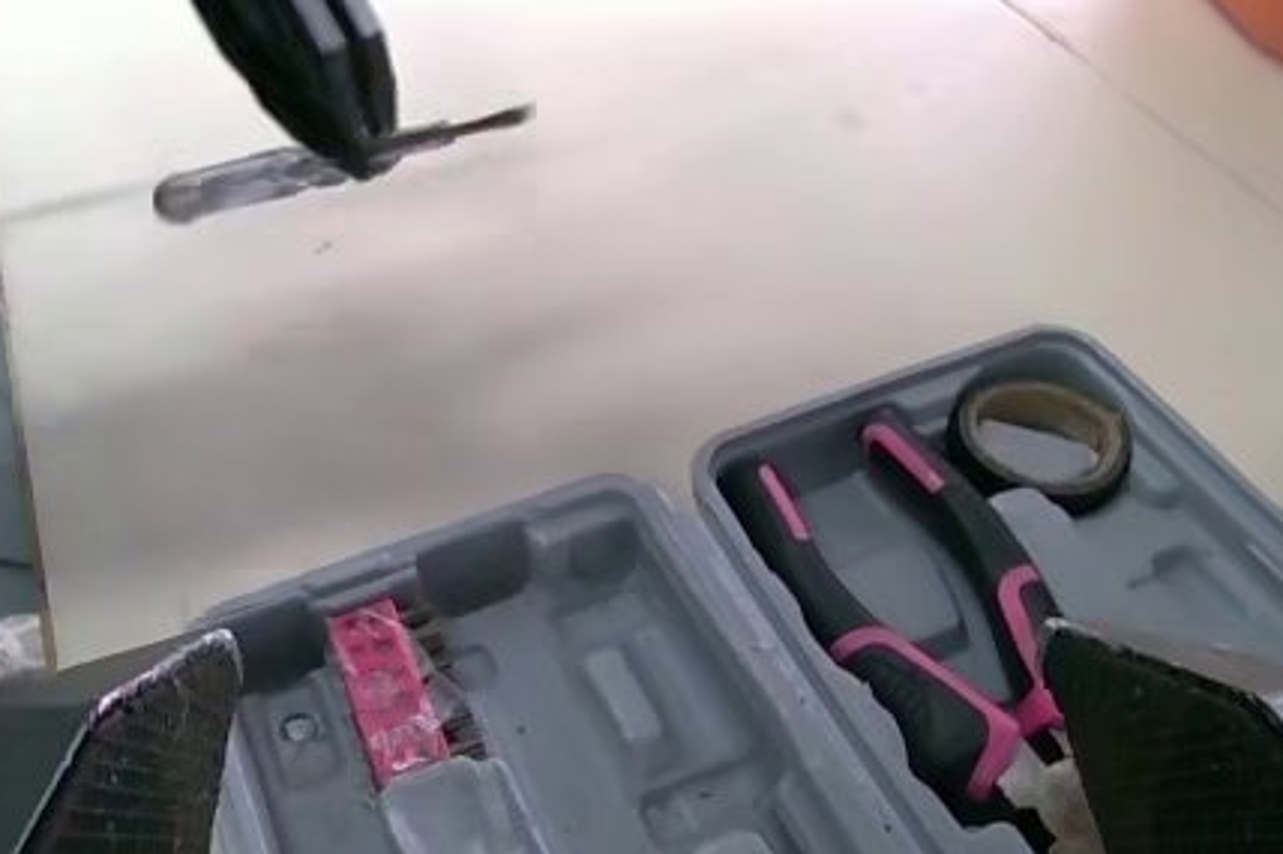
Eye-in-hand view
Looking at the tape roll, how wide is it (metres)? A rough figure will do.
0.05 m
